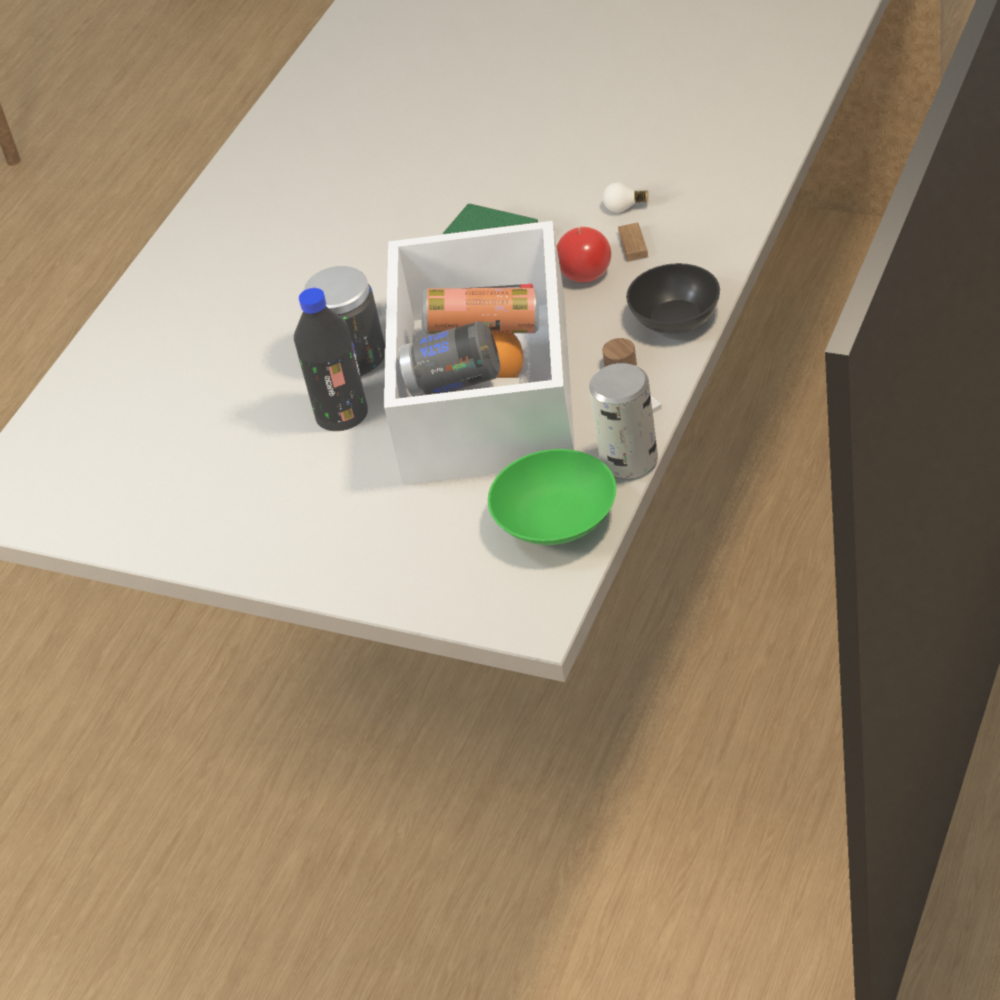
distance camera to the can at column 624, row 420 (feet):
8
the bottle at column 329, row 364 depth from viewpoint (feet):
8
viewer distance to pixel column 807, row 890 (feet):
9
